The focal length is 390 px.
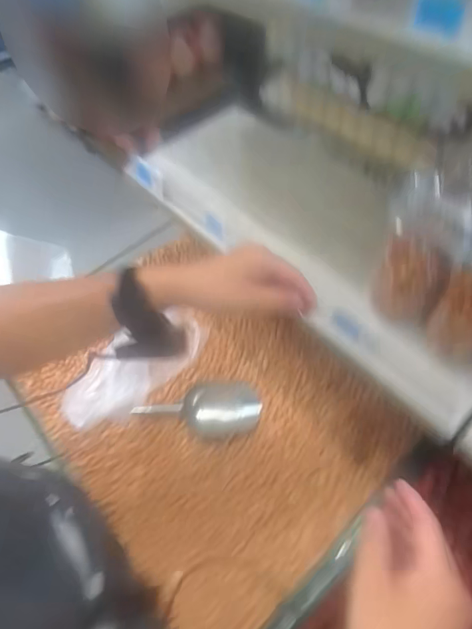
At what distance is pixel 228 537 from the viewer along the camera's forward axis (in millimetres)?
615

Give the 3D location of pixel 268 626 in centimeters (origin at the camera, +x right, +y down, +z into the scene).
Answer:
(4.5, 42.6, 52.8)

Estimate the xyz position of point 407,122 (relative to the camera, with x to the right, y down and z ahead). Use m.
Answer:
(0.275, -0.308, 0.618)

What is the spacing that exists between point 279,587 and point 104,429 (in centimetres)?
37.7

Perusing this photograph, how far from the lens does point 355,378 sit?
2.358 ft

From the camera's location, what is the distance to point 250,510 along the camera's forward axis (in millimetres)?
625

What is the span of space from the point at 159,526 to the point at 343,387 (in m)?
0.39

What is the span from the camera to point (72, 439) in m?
0.69

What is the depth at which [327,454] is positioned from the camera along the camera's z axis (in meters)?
0.64

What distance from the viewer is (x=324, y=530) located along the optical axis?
1.930 ft

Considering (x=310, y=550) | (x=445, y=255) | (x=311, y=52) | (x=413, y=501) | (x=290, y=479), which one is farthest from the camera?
(x=311, y=52)

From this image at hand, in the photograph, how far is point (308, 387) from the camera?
0.71 meters

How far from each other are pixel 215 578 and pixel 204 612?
0.04 m

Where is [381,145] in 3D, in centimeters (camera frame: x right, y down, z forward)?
(26.8, -31.1, 70.9)

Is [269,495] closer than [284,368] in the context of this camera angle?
Yes

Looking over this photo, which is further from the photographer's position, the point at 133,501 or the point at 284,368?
the point at 284,368

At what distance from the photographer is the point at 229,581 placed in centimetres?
58.1

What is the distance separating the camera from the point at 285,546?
0.59 meters

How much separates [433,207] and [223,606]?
613 millimetres

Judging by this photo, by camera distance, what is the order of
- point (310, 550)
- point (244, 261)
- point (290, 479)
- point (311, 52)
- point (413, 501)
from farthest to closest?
point (311, 52), point (290, 479), point (310, 550), point (244, 261), point (413, 501)

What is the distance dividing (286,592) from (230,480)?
6.78 inches

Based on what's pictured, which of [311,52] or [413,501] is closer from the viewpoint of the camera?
[413,501]

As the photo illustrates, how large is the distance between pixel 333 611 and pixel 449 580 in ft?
1.10
